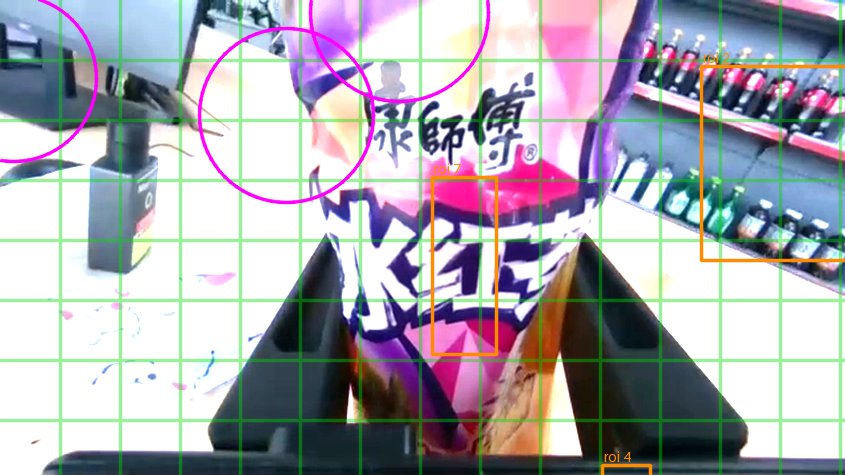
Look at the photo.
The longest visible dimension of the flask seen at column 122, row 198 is 14.1 cm.
